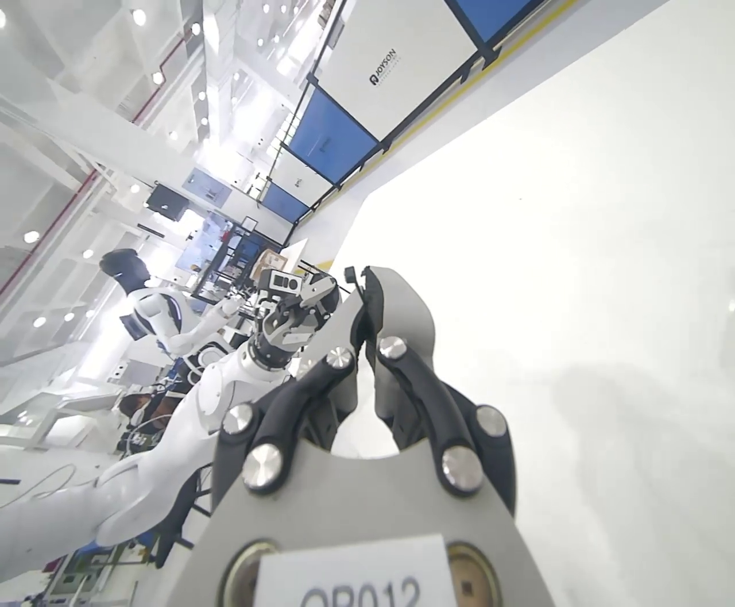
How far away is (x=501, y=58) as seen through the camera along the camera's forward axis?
1.79 metres

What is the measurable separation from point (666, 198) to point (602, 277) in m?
0.07

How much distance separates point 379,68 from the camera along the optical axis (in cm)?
229.0

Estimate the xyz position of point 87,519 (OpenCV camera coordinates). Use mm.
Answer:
(-449, 361, 394)

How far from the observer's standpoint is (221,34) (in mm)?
4507

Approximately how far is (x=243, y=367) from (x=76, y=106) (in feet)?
20.90

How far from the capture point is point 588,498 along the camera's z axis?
162 millimetres

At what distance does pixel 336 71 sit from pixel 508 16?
1.47m

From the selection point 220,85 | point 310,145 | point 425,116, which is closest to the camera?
point 425,116

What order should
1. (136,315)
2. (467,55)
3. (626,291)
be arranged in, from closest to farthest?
(626,291) < (136,315) < (467,55)

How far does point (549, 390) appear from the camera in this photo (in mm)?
205

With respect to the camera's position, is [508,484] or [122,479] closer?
[508,484]

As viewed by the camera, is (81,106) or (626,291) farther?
(81,106)

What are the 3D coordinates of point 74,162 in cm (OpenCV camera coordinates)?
(-537.2, -229.4, 455.8)

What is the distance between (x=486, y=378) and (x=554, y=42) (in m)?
2.03

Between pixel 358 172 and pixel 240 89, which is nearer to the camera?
pixel 358 172

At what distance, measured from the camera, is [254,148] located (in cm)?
523.3

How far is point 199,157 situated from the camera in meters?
5.09

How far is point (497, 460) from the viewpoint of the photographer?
0.06m

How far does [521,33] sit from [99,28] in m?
5.59

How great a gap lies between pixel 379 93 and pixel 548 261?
290.9cm

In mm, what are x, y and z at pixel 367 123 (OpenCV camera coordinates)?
(-39, -1827, 2829)

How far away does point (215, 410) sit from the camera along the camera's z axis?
364 millimetres
